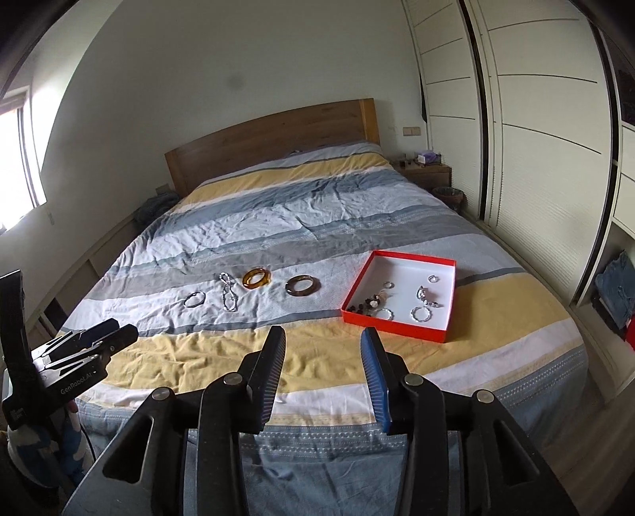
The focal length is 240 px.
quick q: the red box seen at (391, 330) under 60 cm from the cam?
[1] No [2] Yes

[2] Yes

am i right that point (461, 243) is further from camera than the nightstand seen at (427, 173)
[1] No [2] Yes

[1] No

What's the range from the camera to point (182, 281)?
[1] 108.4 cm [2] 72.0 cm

[2] 72.0 cm

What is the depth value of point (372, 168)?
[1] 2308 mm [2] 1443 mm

[2] 1443 mm

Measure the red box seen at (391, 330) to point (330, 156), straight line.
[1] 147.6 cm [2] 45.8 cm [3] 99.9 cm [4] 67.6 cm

[1] 147.6 cm

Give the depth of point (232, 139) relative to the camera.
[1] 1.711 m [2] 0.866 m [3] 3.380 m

[1] 1.711 m

